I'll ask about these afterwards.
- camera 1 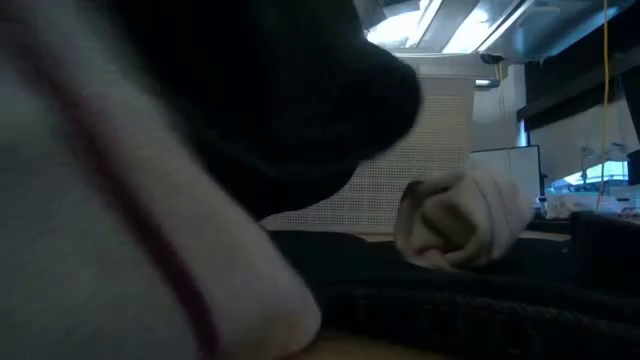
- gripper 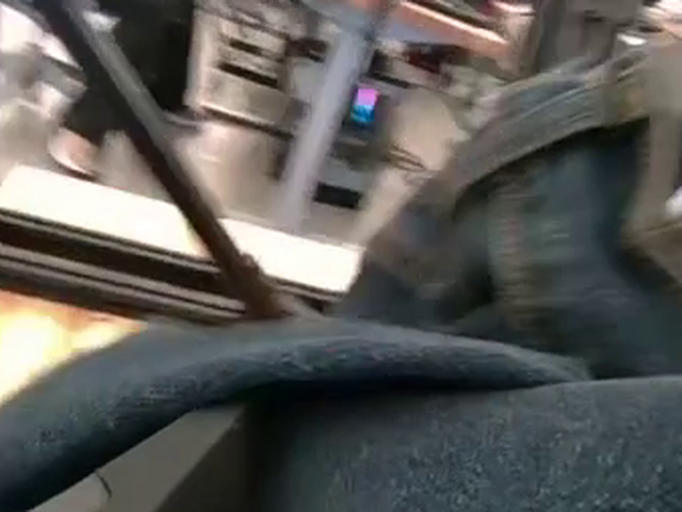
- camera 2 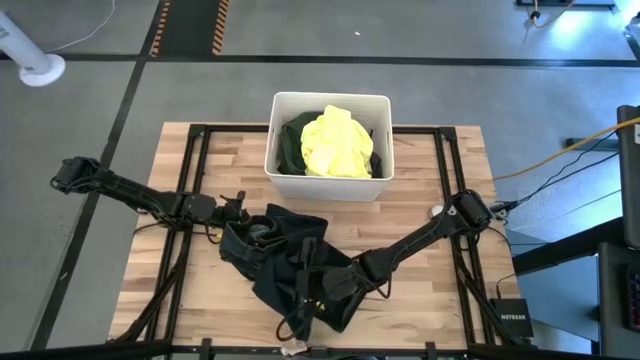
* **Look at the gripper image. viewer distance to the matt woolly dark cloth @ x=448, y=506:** 8.0 cm
